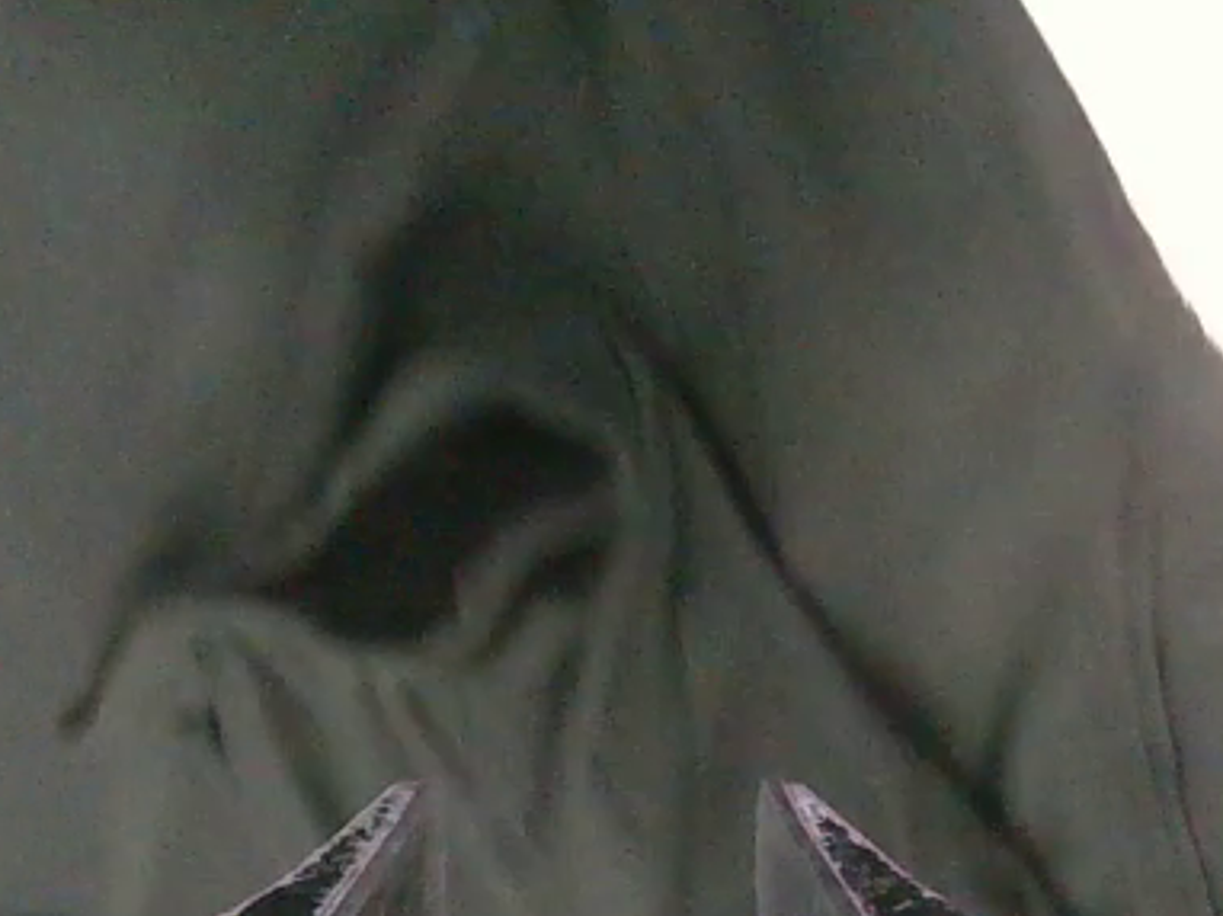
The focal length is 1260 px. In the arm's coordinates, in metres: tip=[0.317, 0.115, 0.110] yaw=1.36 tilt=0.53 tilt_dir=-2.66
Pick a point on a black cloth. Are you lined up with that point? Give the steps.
Black cloth: at (203, 366)
Where the gripper would land: (756, 507)
Error right in the image ≈ -0.114 m
Error up in the image ≈ 0.015 m
Image right, in the arm's axes = (cos(yaw), sin(yaw)) = (cos(1.36), sin(1.36)) = (0.209, 0.978)
Image up, in the arm's axes = (-sin(yaw), cos(yaw)) = (-0.978, 0.209)
Move = error right × image right + error up × image up = -0.114 × (0.209, 0.978) + 0.015 × (-0.978, 0.209) = (-0.038, -0.108) m
Target = tip + move = (0.317, 0.115) + (-0.038, -0.108) = (0.279, 0.007) m
Length of the move = √((-0.038)² + (-0.108)²) = 0.114 m
Lined up (within 0.02 m)? 0.114 ≥ 0.02, so no
